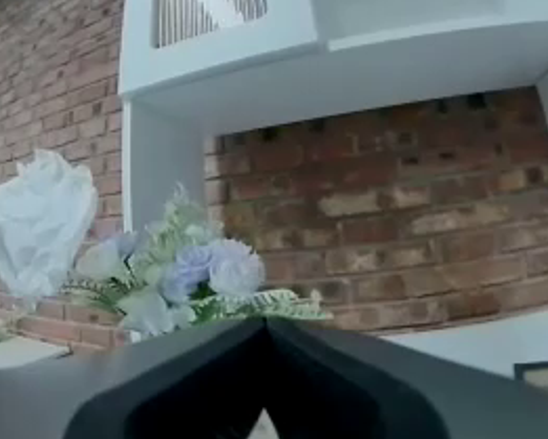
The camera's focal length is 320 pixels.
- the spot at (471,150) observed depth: 571 millimetres
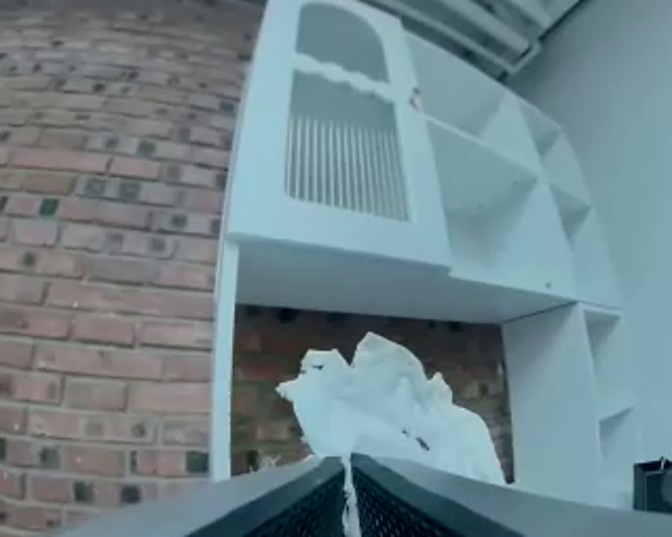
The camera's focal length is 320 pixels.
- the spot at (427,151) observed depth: 500 millimetres
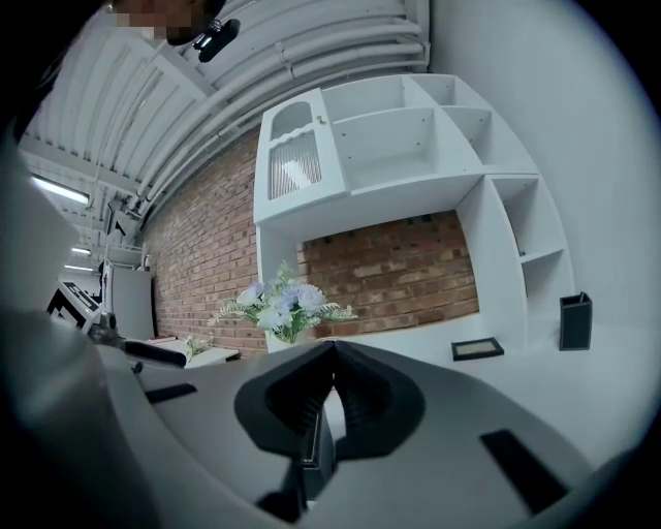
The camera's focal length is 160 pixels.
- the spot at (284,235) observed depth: 573 millimetres
